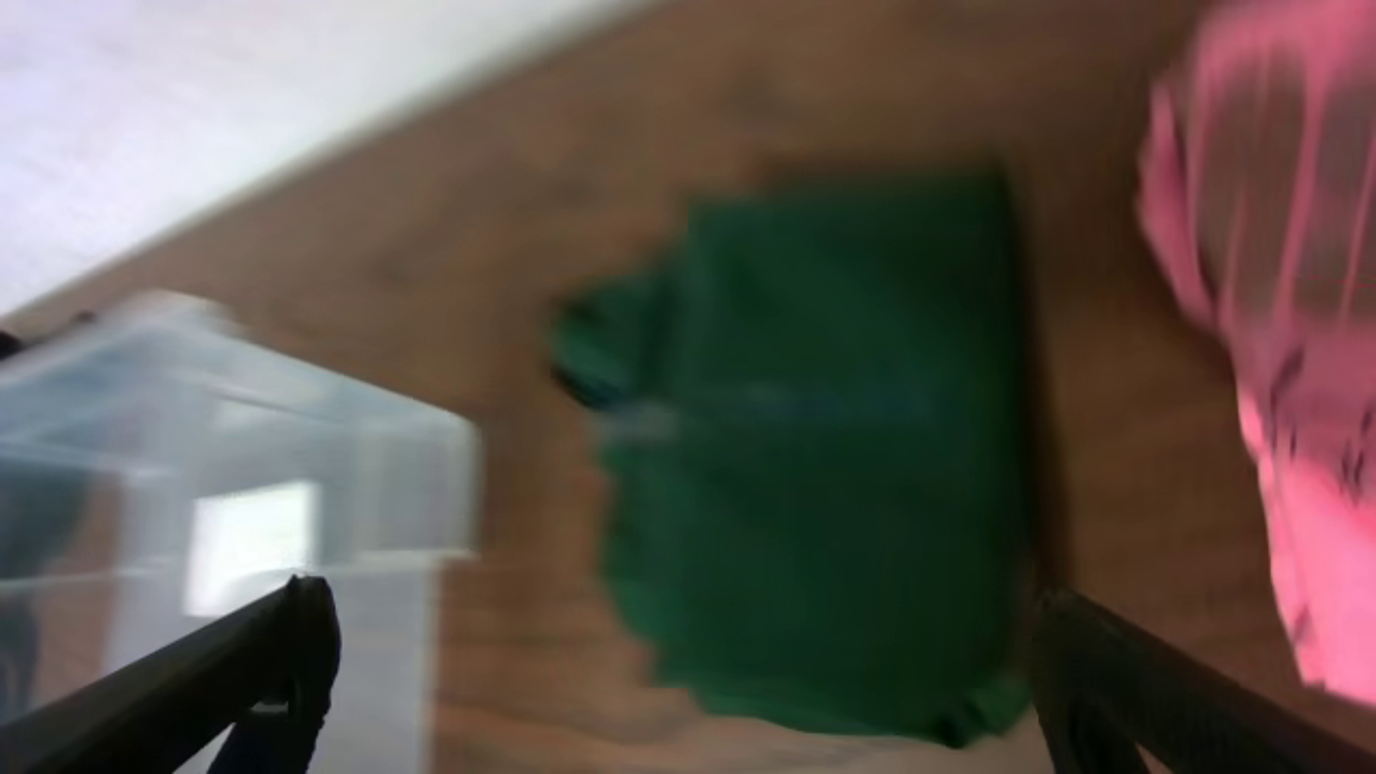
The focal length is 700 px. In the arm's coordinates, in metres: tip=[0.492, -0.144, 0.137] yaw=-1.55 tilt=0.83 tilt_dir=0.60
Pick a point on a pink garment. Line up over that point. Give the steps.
Pink garment: at (1301, 345)
Where the gripper would land: (914, 595)
Error right in the image ~ 0.092 m
Error up in the image ~ 0.057 m
Image right, in the arm's axes = (cos(yaw), sin(yaw)) = (cos(-1.55), sin(-1.55)) = (0.021, -1.000)
Image up, in the arm's axes = (-sin(yaw), cos(yaw)) = (1.000, 0.021)
Move = error right * image right + error up * image up = 0.092 * (0.021, -1.000) + 0.057 * (1.000, 0.021) = (0.059, -0.091) m
Target = tip + move = (0.492, -0.144) + (0.059, -0.091) = (0.551, -0.235) m
Distance to move = sqrt(0.059**2 + (-0.091)**2) = 0.108 m
Lined up to begin with (within 0.02 m)? 0.108 >= 0.02, so no
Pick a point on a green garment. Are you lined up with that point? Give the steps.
Green garment: at (796, 366)
Where the gripper would land: (914, 595)
Error right in the image ~ -0.037 m
Error up in the image ~ 0.076 m
Image right, in the arm's axes = (cos(yaw), sin(yaw)) = (cos(-1.55), sin(-1.55)) = (0.021, -1.000)
Image up, in the arm's axes = (-sin(yaw), cos(yaw)) = (1.000, 0.021)
Move = error right * image right + error up * image up = -0.037 * (0.021, -1.000) + 0.076 * (1.000, 0.021) = (0.075, 0.039) m
Target = tip + move = (0.492, -0.144) + (0.075, 0.039) = (0.567, -0.105) m
Distance to move = sqrt(0.075**2 + 0.039**2) = 0.085 m
Lined up (within 0.02 m)? 0.085 >= 0.02, so no
